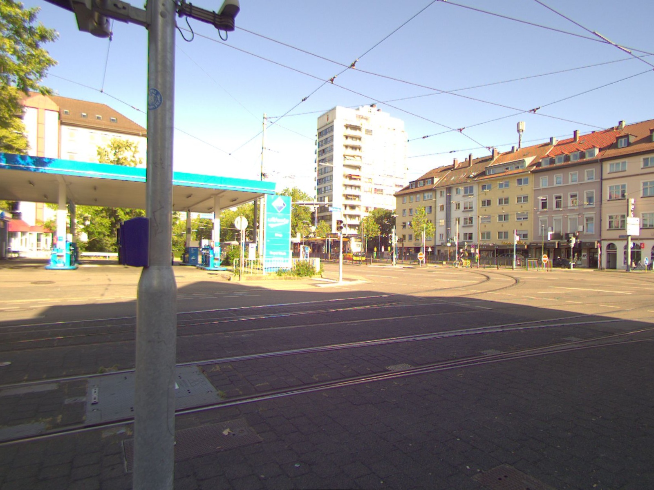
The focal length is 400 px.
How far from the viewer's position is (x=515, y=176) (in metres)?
65.9

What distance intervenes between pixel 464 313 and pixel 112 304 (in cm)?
817

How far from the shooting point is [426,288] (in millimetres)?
14124

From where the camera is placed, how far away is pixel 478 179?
71.9 m

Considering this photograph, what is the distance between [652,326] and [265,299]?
8379 mm

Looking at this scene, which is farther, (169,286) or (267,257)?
(267,257)

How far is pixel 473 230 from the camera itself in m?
72.7

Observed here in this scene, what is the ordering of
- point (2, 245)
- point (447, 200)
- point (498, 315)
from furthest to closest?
point (447, 200) → point (2, 245) → point (498, 315)

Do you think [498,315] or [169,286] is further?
[169,286]

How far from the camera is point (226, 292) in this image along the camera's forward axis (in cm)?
1319

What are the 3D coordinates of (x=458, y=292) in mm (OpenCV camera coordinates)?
(4315, 1491, 13091)

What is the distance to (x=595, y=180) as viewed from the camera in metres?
54.8

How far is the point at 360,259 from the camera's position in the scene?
44388 mm

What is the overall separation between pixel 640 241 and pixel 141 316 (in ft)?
198

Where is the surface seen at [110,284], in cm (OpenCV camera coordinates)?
(-778, 138, 1459)

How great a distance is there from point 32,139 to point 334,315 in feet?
181

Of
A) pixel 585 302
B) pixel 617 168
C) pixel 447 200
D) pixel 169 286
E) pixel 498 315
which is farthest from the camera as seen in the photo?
pixel 447 200

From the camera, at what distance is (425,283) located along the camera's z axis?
16913mm

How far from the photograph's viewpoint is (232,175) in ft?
75.6

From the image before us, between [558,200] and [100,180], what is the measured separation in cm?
5961

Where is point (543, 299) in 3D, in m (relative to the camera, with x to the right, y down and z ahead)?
(6.18, 1.49, 11.41)

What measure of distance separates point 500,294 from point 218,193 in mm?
18743

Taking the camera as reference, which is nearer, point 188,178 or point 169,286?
point 169,286
